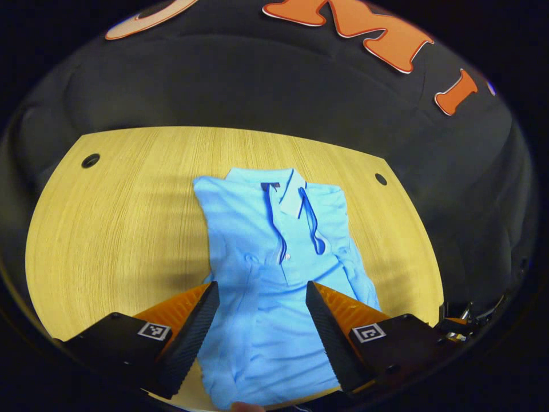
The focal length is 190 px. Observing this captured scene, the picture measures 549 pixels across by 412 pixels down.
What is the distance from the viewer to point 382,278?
311 millimetres

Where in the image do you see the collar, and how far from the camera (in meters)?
(292, 200), 0.360 meters

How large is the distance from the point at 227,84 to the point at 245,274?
435 millimetres

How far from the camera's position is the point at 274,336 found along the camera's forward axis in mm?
199

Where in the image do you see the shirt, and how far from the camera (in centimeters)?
(269, 269), 26.2 centimeters

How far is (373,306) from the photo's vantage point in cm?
25.1

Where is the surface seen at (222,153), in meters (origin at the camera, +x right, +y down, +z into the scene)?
(-0.122, -0.141, 0.404)

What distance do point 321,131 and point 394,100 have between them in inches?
10.29

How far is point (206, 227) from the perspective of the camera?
28.2 centimetres

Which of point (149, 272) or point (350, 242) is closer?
point (149, 272)

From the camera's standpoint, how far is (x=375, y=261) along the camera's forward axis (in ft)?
1.091

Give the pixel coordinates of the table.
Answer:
(126,217)

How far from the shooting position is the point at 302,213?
354 mm

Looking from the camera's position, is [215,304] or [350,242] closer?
[215,304]

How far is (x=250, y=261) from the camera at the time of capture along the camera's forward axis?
252 millimetres

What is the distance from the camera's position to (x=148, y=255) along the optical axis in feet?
0.726

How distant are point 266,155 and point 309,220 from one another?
21.3 centimetres

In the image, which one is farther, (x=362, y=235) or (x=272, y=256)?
(x=362, y=235)

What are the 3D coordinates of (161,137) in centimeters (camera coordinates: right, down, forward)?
(-29.4, -20.8, 38.5)

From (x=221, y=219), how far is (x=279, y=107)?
0.347m
